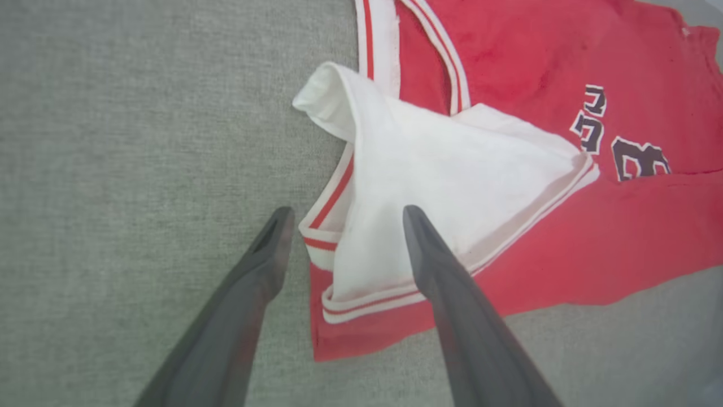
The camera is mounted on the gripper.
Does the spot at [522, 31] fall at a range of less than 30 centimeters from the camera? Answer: yep
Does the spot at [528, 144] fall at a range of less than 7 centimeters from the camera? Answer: nope
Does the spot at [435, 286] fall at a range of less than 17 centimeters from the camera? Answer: yep
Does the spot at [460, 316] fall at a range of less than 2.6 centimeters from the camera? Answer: nope
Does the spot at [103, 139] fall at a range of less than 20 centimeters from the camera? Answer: yep
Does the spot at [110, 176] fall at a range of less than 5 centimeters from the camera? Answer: nope
